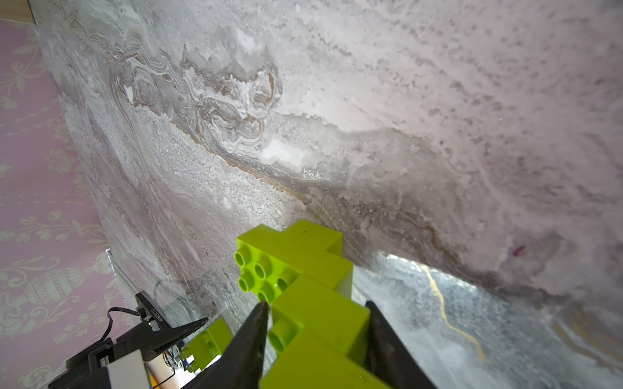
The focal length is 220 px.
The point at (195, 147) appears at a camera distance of 194 mm.
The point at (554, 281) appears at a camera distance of 79 mm.
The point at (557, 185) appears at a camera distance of 72 mm.
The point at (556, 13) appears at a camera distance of 63 mm.
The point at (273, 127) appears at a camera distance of 136 mm.
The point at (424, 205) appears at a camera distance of 98 mm.
